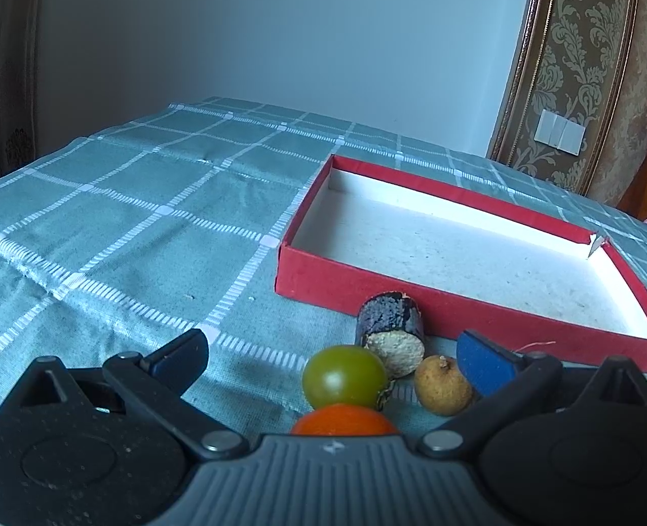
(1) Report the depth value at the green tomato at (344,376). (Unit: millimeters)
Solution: Close to 142 mm.
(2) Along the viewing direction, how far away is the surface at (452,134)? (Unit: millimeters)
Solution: I'd estimate 895 mm.
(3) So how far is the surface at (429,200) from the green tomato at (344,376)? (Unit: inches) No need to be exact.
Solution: Straight line: 10 in.
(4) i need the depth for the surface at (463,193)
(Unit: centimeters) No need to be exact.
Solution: It's about 35 cm away.
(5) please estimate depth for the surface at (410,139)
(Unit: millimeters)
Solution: The depth is 668 mm.
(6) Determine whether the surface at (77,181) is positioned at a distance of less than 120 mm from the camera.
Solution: No
